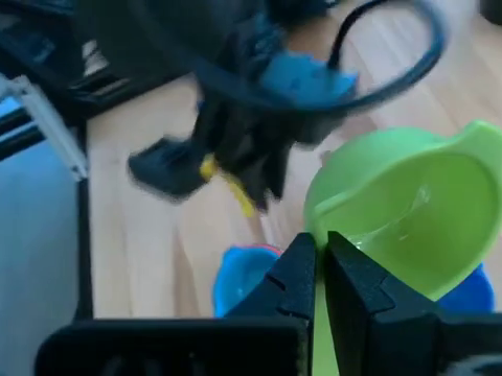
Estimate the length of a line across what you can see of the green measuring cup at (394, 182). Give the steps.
True size: about 6.6 cm
Edge pixels: (331, 155), (499, 228)
Size in the image = sqrt((499 - 331)^2 + (228 - 155)^2) = 183 px
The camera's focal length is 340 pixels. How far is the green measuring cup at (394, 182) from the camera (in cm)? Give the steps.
Distance = focal length * true size / size in the image = 340 * 6.6 / 183 = 12.3 cm
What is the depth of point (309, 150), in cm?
41.3
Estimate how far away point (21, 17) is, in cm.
40.3
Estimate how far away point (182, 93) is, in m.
0.51
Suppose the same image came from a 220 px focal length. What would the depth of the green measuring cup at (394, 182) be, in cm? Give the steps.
Distance = focal length * true size / size in the image = 220 * 6.6 / 183 = 7.9 cm
